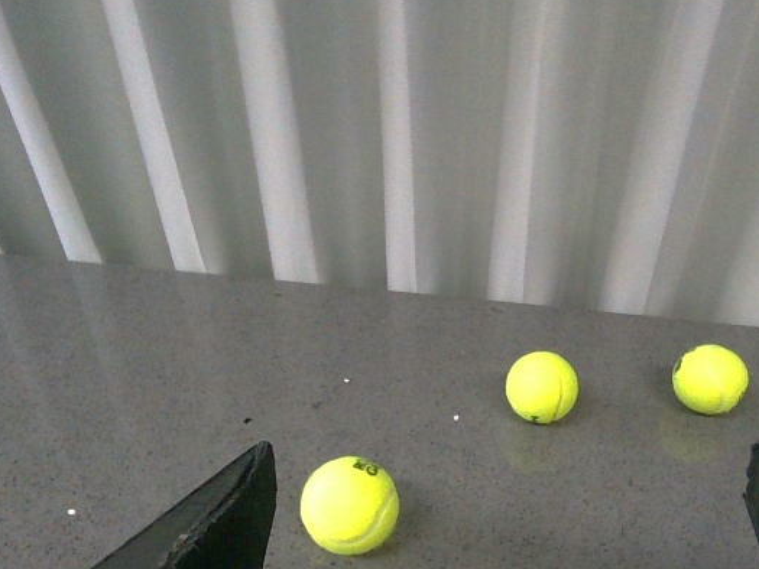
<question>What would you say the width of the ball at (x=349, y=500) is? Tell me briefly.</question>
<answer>The ball at (x=349, y=500): about 0.06 m.</answer>
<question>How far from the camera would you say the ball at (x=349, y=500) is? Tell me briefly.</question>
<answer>0.38 m.</answer>
